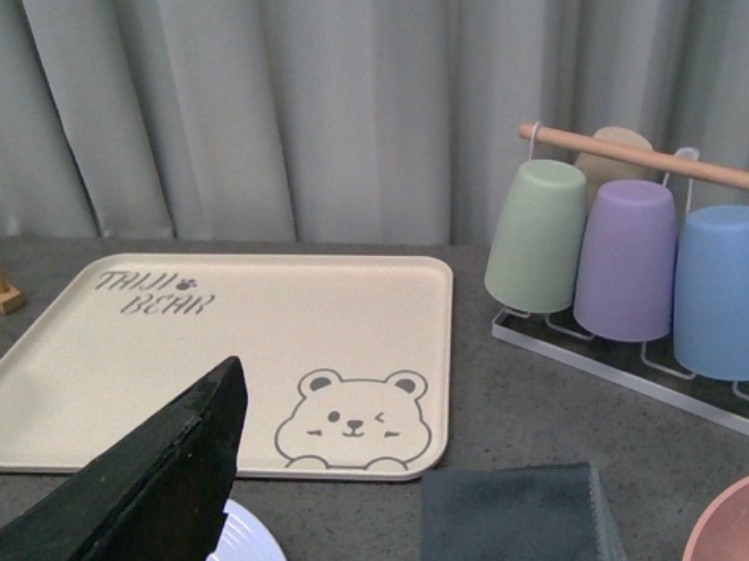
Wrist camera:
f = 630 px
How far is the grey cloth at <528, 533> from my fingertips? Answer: The grey cloth at <528, 533> is 33.4 centimeters away.
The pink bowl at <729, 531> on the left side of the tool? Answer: Nope
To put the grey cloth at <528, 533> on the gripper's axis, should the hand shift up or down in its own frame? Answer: Move down.
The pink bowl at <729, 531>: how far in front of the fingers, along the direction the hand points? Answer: 12.3 centimeters forward.
